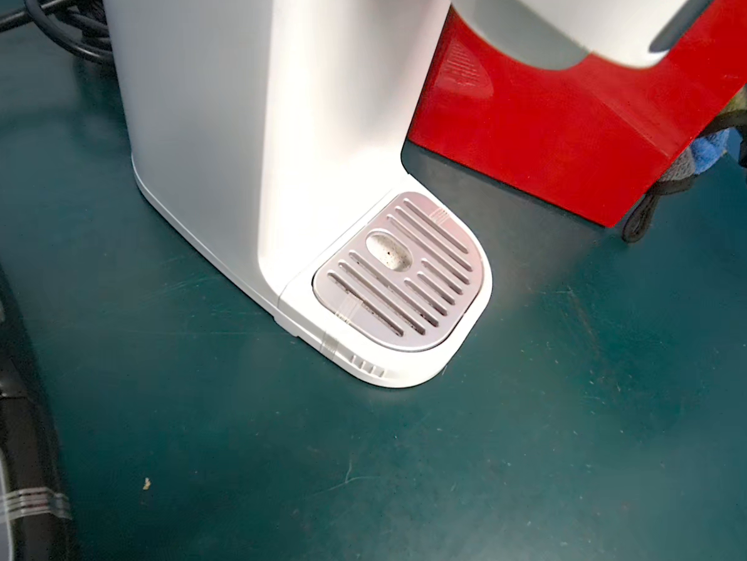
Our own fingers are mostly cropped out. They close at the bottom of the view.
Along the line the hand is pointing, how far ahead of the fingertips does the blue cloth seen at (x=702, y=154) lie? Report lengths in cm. Still 27.0 cm.
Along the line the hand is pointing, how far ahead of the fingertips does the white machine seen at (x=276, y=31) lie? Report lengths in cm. Still 7.6 cm.
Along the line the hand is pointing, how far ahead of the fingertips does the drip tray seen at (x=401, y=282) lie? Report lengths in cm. Still 13.4 cm.
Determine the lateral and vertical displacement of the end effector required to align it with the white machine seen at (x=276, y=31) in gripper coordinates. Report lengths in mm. Shift 33 mm left and 101 mm up.
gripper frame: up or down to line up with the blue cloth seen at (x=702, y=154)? It's up.
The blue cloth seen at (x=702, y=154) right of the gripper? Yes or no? Yes.
